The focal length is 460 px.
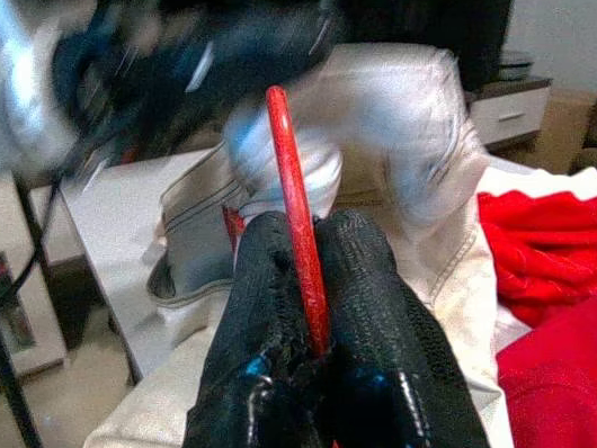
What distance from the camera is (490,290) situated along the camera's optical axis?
34.0 centimetres

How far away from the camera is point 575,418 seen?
0.768ft

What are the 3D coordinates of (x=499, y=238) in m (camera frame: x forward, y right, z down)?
(0.409, 0.178, 0.012)

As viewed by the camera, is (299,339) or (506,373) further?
(506,373)

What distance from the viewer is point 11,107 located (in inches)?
6.60

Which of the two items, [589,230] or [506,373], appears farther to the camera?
[589,230]

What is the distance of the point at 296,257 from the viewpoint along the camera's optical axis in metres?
0.069

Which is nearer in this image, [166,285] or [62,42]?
[62,42]

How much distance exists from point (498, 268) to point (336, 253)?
1.123 feet

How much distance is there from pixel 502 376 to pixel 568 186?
42.0 centimetres

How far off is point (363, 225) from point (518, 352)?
10.86 inches

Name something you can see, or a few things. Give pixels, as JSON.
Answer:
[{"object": "red wire", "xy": [281, 151]}]

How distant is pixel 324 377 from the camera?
2.42 inches

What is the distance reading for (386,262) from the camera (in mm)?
73

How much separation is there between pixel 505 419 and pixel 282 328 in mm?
207

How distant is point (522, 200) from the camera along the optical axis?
0.527m

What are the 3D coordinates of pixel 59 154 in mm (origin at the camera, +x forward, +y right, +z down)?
(171, -92, -27)

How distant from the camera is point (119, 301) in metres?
0.394
